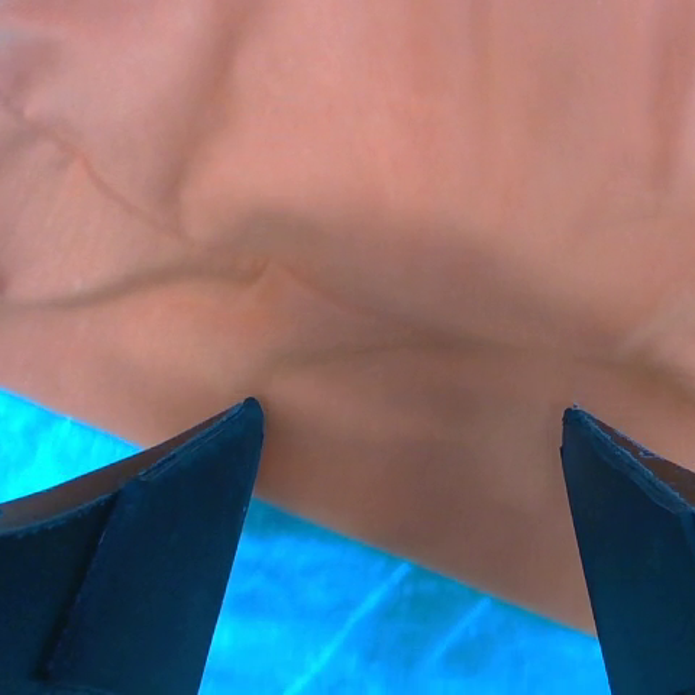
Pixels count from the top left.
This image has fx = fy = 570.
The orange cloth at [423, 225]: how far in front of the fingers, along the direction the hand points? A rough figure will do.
4 cm.
